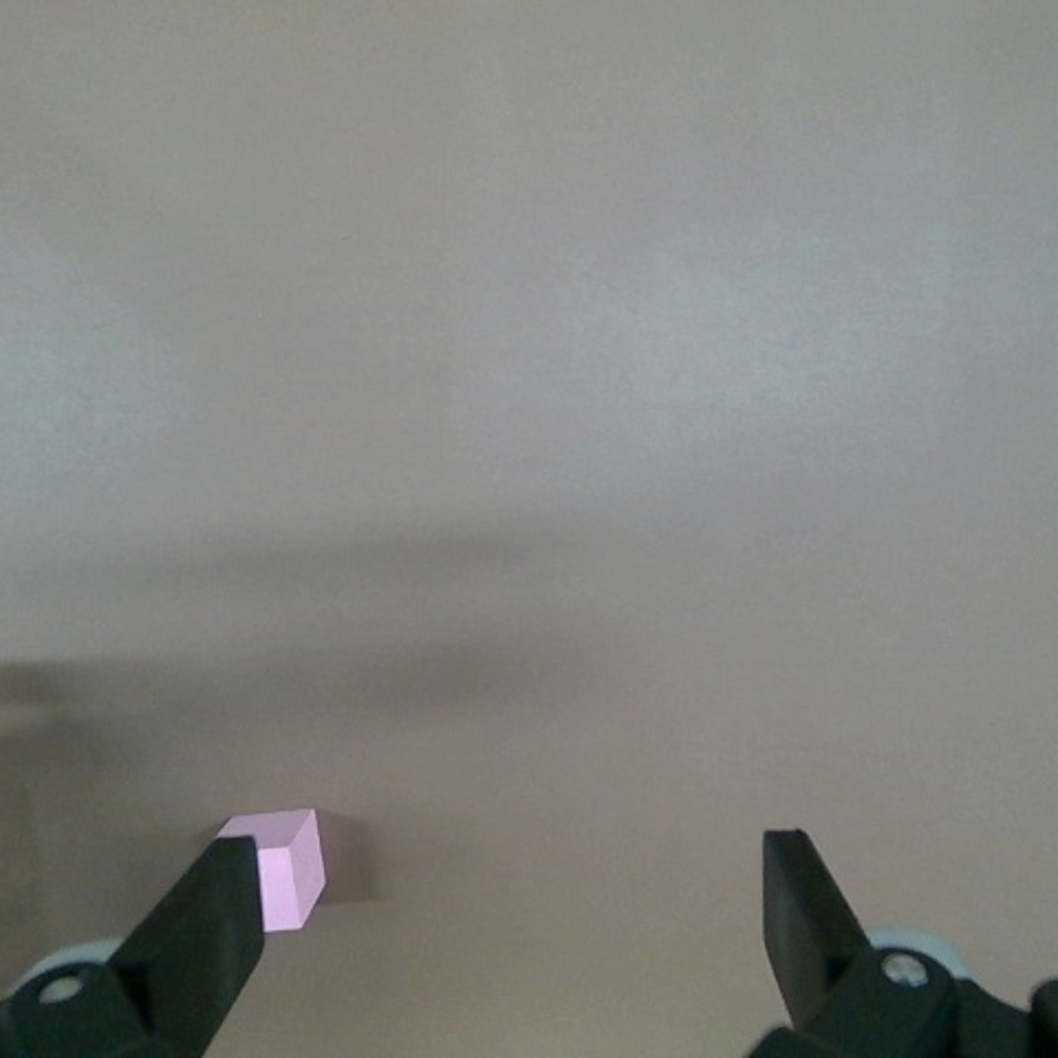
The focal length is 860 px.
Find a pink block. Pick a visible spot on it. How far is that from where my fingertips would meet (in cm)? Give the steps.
Where the fingertips would meet: at (515, 843), depth: about 16.4 cm
Pink block: at (285, 836), depth: about 58.8 cm
Forward = object depth - fingertip depth = 58.8 - 16.4 = 42.4 cm
Right of the fingertips: about -18.8 cm
Down from the fingertips: about 15.1 cm
Total distance = sqrt(forward^2 + right^2 + down^2) = sqrt(42.4^2 + (-18.8)^2 + 15.1^2) = 48.8 cm
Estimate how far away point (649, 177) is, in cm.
56.2
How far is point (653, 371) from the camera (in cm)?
58.0
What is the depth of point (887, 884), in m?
0.628
